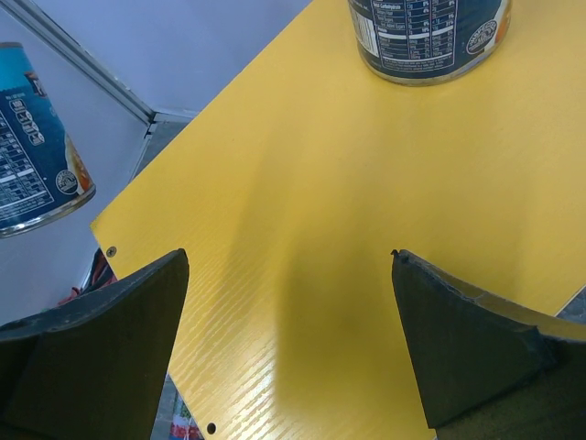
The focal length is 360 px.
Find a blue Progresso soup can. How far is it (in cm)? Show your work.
Location: (414, 41)
Endpoints: (359, 42), (500, 42)
Apparent size = 500 − 359 = 141 px
Real size ≈ 7.4 cm
Depth = focal length × real size ÷ apparent size = 360 × 7.4 ÷ 141 = 18.9 cm
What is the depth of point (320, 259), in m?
0.188
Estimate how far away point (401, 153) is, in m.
0.193
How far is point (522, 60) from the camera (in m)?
0.187
